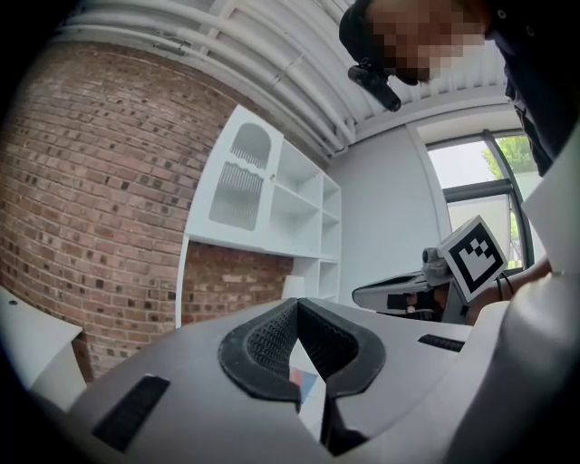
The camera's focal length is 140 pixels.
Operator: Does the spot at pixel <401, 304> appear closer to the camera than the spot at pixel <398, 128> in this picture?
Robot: Yes
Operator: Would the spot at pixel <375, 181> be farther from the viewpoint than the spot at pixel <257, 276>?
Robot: Yes
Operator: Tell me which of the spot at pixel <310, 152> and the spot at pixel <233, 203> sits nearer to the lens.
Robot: spot at pixel <233, 203>
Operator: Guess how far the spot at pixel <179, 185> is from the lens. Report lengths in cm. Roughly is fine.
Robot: 59
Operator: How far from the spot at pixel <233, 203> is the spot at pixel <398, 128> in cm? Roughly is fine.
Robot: 186
